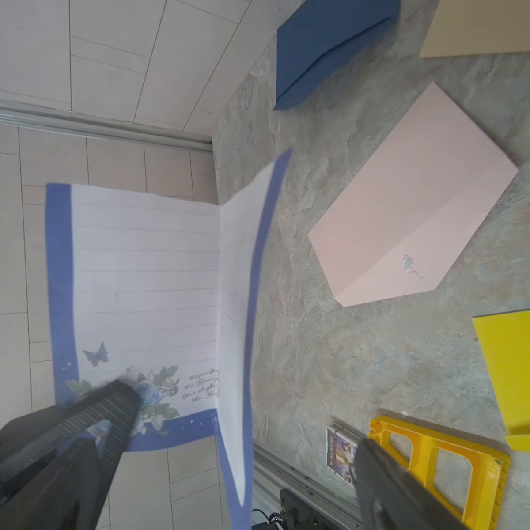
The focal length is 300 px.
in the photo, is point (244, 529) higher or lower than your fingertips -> lower
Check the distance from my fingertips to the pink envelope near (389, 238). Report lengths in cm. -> 34.4
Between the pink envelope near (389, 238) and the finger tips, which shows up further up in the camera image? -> the pink envelope near (389, 238)
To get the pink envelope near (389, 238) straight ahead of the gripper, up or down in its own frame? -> down
